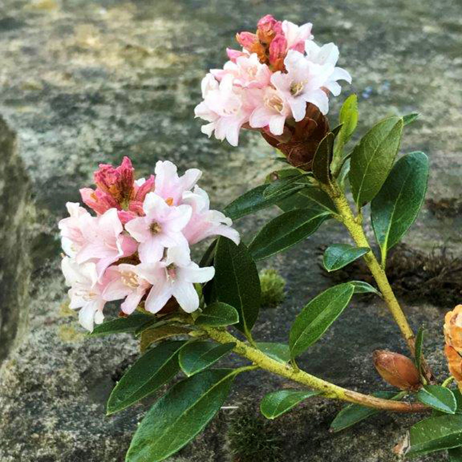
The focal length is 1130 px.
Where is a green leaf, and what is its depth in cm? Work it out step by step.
Location: (399, 200)
Endpoints: (382, 258), (418, 152)
Size in pixels = √((418 - 382)² + (258 - 152)²) = 112 px
Real size ≈ 2.8 cm
Depth = focal length × real size / size in pixels = 1130 × 2.8 / 112 = 28.2 cm
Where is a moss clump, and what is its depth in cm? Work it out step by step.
Location: (271, 288)
Endpoints: (270, 268), (273, 306)
Size in pixels = √((273 - 270)² + (306 - 268)²) = 38 px
Real size ≈ 1.1 cm
Depth = focal length × real size / size in pixels = 1130 × 1.1 / 38 = 32.7 cm
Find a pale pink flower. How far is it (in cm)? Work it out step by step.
Location: (174, 281)
Endpoints: (150, 290), (214, 269)
Size in pixels = √((214 - 150)² + (290 - 269)²) = 67 px
Real size ≈ 1.4 cm
Depth = focal length × real size / size in pixels = 1130 × 1.4 / 67 = 23.6 cm
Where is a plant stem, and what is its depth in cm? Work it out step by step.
Location: (308, 378)
Endpoints: (203, 328), (423, 411)
Size in pixels = √((423 - 203)² + (411 - 328)²) = 235 px
Real size ≈ 5.4 cm
Depth = focal length × real size / size in pixels = 1130 × 5.4 / 235 = 26.0 cm
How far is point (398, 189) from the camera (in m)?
0.279
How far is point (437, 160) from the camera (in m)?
0.393
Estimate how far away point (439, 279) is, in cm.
32.6
